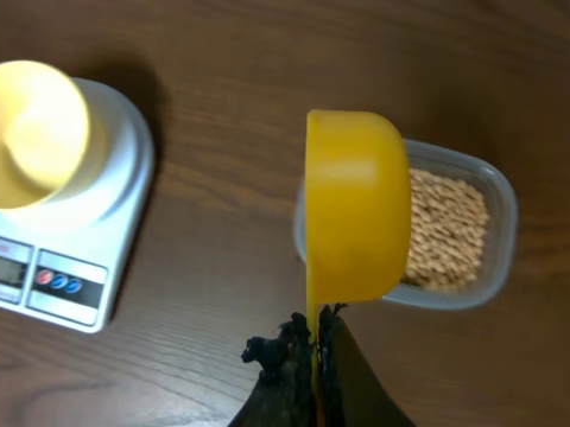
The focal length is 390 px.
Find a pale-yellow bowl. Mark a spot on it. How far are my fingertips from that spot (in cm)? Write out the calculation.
Where the fingertips would meet: pixel (301, 352), depth ~ 9.5 cm
Pale-yellow bowl: pixel (19, 134), depth ~ 33.7 cm
Ahead = object depth - fingertip depth = 33.7 - 9.5 = 24.2 cm
Right of the fingertips ~ -24.9 cm
Down from the fingertips ~ -10.3 cm
Total distance = sqrt(ahead**2 + right**2 + down**2) = sqrt(24.2**2 + (-24.9)**2 + (-10.3)**2) = 36.2 cm
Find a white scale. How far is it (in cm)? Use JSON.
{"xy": [38, 259], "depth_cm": 34.4}
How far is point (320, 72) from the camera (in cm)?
38.0
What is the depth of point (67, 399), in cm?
34.8
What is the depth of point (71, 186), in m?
0.297
